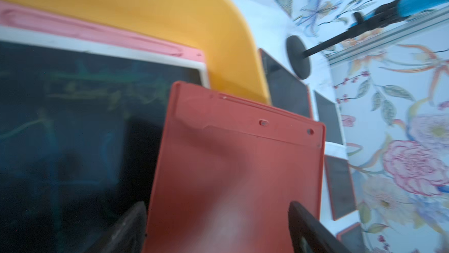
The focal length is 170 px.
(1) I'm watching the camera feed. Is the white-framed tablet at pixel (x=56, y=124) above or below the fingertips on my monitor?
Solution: Above
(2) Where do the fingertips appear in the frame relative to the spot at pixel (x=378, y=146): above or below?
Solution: Below
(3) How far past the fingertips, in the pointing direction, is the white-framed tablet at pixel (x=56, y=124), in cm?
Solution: 3 cm
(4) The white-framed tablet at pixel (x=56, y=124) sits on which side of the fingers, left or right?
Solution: Left
